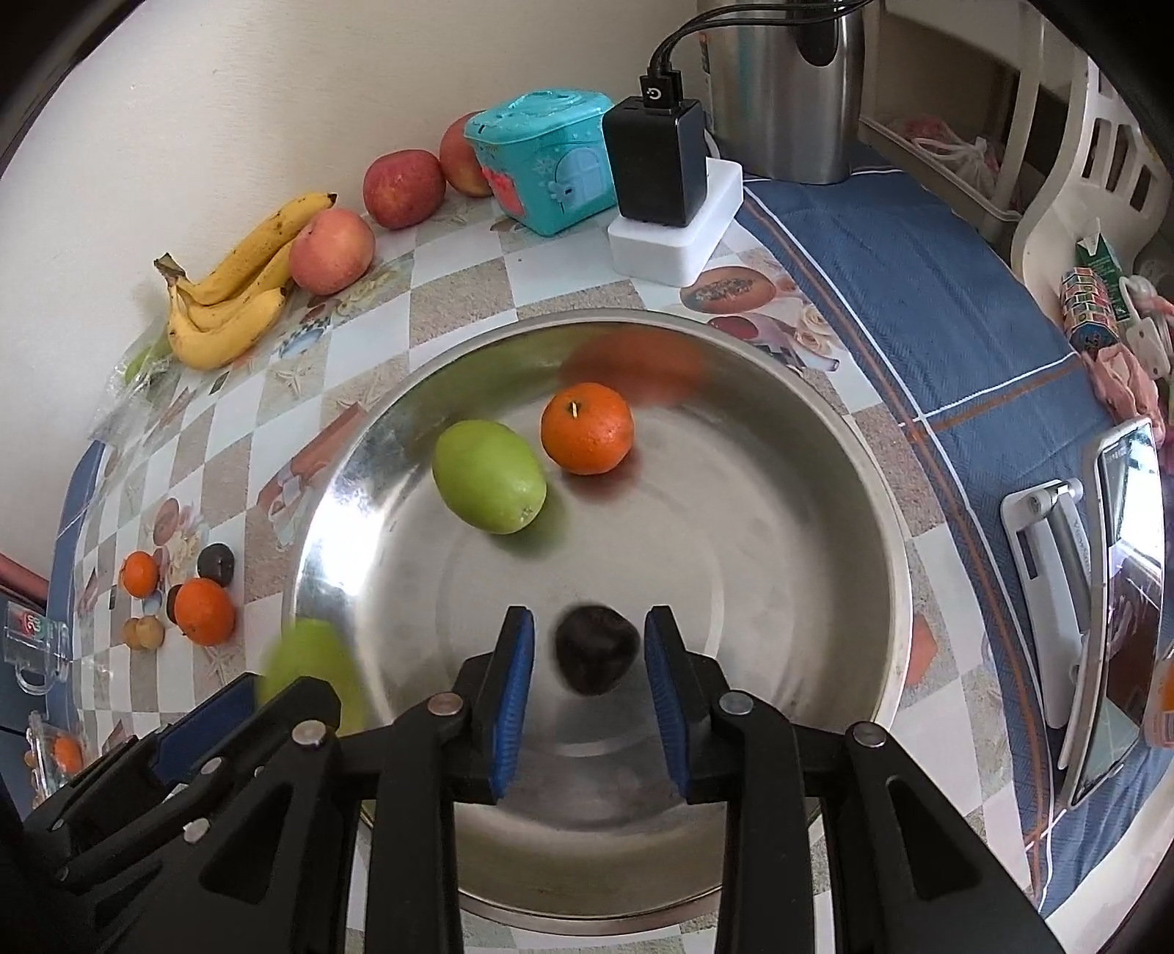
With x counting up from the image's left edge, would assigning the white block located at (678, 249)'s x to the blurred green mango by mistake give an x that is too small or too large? too large
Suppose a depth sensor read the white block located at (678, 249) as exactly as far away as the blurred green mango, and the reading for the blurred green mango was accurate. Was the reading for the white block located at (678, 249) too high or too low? too low
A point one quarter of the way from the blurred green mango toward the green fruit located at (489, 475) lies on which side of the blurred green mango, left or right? right
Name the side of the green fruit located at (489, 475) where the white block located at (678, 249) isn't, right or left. left
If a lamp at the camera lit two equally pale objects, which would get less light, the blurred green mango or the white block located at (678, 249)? the white block
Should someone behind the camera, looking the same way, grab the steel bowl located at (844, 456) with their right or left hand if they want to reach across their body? left
